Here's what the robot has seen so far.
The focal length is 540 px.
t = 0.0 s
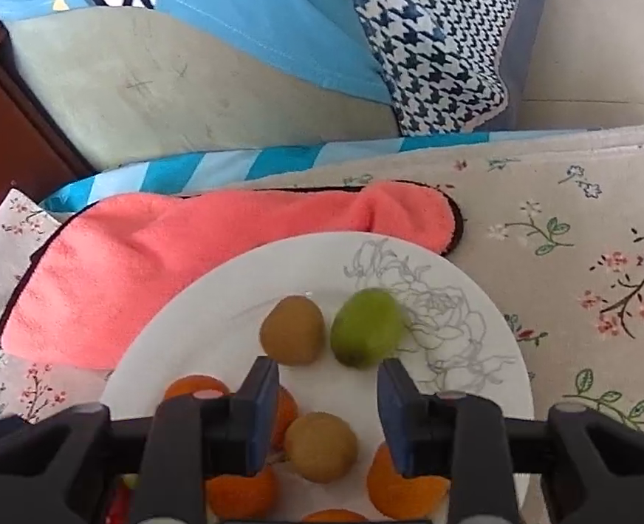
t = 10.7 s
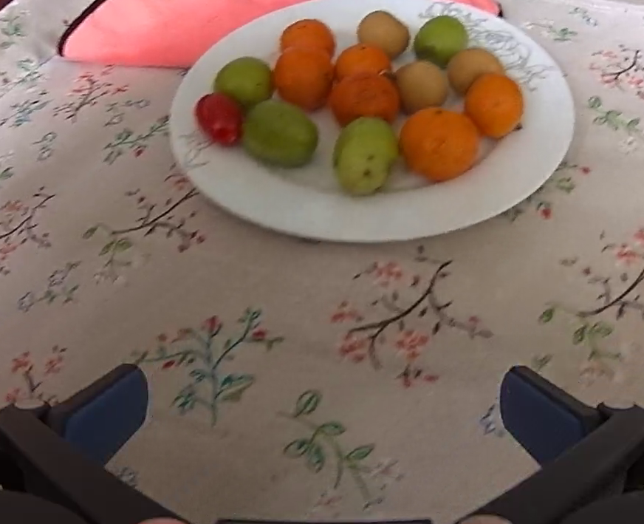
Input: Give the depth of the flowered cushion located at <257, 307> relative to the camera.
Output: It's roughly 21.3 cm from the lens.
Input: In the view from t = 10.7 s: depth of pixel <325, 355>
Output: Pixel <325, 355> sits about 19.8 cm away.
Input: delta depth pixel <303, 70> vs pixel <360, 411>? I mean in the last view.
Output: Close to 7.7 cm.
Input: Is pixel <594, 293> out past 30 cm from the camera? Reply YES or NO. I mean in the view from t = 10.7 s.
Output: NO
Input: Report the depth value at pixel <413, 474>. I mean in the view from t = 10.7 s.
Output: That's 16.9 cm.
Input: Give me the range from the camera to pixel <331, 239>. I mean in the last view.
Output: Roughly 21.3 cm.
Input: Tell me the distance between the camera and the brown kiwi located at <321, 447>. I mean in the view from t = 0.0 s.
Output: Roughly 19.4 cm.
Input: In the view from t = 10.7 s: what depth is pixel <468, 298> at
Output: Estimated at 20.3 cm.
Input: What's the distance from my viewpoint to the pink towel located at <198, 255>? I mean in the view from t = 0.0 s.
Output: Roughly 30.2 cm.
